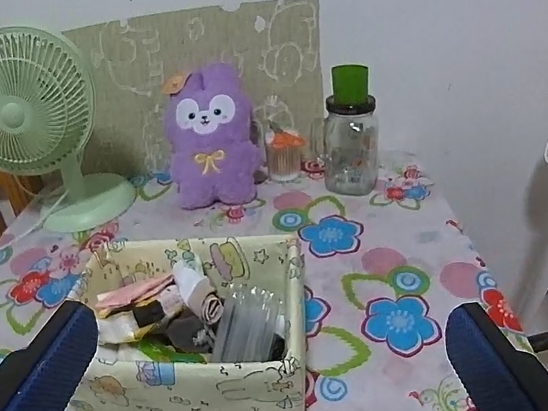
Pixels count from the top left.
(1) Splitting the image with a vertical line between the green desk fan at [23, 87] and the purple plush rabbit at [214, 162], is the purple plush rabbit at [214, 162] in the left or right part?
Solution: right
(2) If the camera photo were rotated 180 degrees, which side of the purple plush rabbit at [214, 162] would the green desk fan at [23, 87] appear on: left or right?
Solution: right
